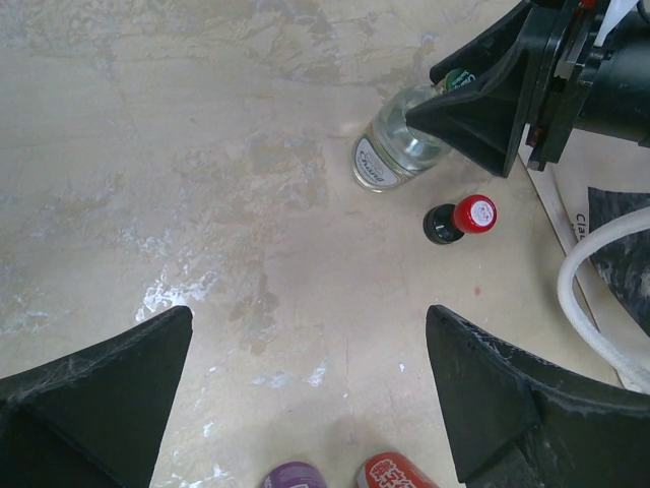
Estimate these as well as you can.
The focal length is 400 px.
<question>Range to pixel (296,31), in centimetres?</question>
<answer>41.1</answer>
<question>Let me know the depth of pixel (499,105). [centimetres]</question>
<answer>22.2</answer>
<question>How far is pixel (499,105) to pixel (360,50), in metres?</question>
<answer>0.252</answer>
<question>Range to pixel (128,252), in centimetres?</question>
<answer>34.9</answer>
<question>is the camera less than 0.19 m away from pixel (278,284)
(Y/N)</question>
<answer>N</answer>
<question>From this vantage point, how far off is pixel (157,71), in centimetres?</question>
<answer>37.2</answer>
